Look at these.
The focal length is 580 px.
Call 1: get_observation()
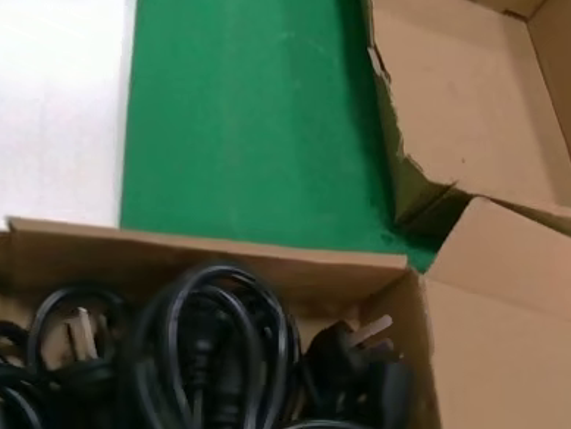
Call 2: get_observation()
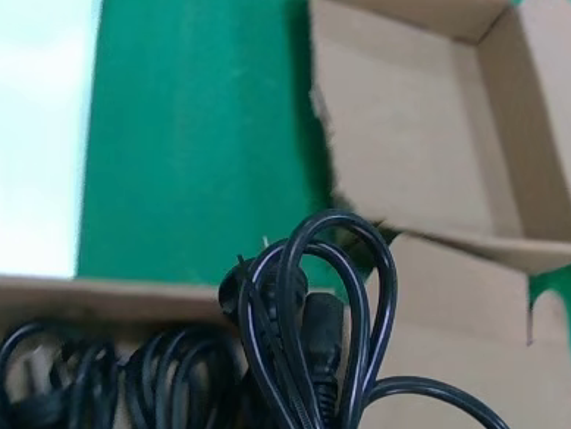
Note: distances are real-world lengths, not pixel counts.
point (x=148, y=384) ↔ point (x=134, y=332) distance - 3.2 centimetres
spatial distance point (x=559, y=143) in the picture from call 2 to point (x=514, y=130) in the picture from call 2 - 4.8 centimetres
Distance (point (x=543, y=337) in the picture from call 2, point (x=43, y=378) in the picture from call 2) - 34.3 centimetres
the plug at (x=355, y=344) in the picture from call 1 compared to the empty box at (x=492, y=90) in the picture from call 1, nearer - The plug
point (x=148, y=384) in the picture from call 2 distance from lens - 27.1 centimetres
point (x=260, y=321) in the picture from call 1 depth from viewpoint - 23.0 centimetres
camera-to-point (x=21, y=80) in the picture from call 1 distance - 30.9 centimetres
